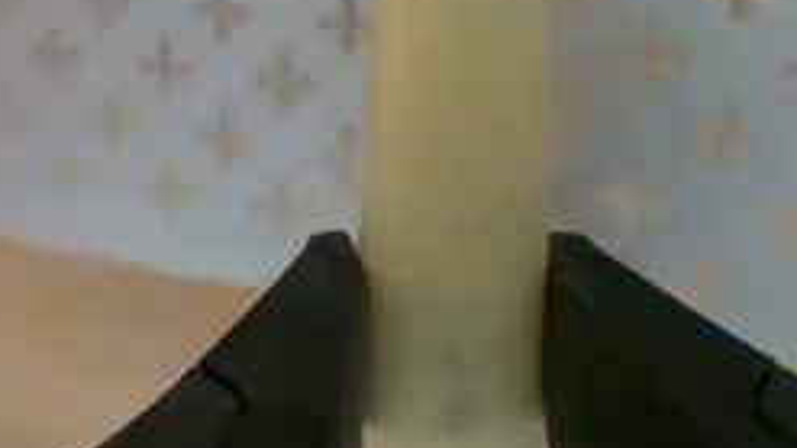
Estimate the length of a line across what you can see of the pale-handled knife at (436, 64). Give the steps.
Real span ≈ 1.6 cm
Edges: (372, 64), (546, 64)
Apparent span = 546 − 372 = 174 px
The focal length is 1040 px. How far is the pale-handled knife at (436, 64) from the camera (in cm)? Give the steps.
Depth = focal length × real span / apparent span = 1040 × 1.6 / 174 = 9.6 cm
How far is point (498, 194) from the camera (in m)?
0.096
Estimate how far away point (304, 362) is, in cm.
7.4
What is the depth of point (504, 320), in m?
0.098
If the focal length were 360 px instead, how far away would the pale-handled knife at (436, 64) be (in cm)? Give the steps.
Depth = focal length × real span / apparent span = 360 × 1.6 / 174 = 3.3 cm
